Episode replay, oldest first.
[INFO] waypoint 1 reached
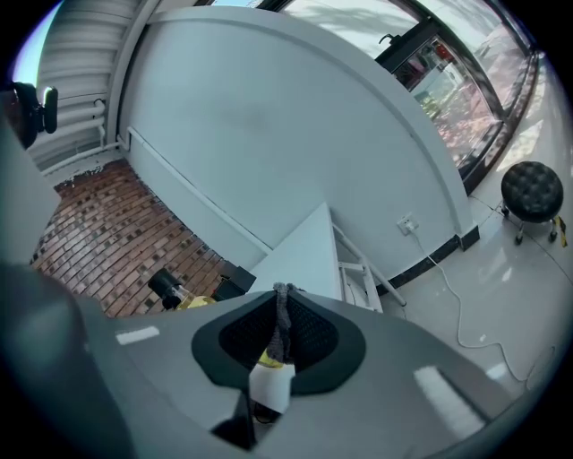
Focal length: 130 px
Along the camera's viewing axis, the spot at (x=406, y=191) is 16.9 inches out.
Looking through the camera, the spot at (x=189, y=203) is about 30.9 inches away.
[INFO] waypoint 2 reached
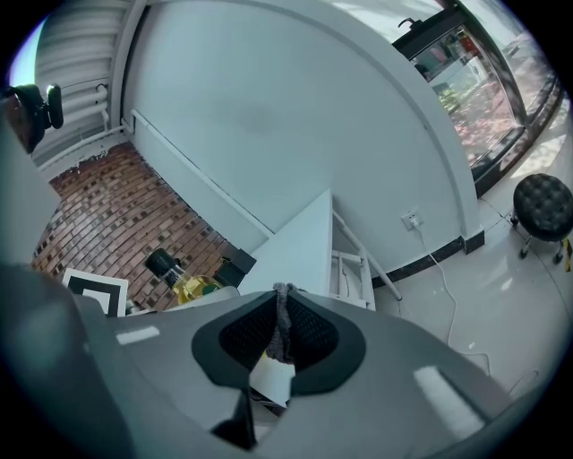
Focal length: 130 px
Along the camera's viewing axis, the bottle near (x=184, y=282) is 5.9 inches out.
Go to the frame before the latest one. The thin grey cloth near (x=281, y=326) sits 3.7 inches from the camera.
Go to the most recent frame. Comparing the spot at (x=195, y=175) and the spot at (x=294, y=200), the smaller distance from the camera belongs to the spot at (x=294, y=200).
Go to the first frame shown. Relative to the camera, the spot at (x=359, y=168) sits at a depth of 17.7 inches.
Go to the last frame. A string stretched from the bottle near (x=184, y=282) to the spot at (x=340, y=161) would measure 21.8 inches.
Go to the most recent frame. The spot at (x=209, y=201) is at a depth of 32.1 inches.
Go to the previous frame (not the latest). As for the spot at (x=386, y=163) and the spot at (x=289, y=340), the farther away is the spot at (x=386, y=163).
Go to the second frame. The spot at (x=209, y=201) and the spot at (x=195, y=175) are 7.2 inches apart.
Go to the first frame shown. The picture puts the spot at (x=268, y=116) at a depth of 17.3 inches.
